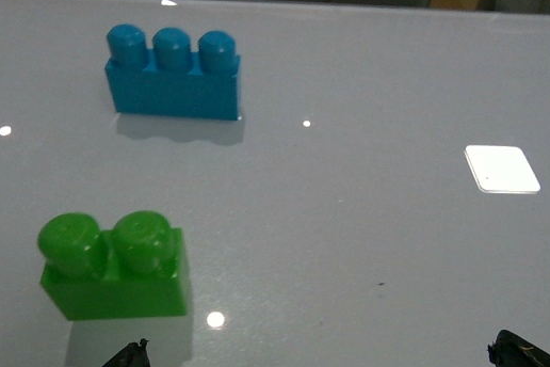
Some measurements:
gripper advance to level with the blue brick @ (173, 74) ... 25.0 centimeters
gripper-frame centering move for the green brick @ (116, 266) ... left 8.1 centimeters, down 3.8 centimeters
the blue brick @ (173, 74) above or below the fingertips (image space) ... above
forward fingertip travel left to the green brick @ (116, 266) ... 9.0 centimeters
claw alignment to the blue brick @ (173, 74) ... left 7.9 centimeters, up 2.4 centimeters
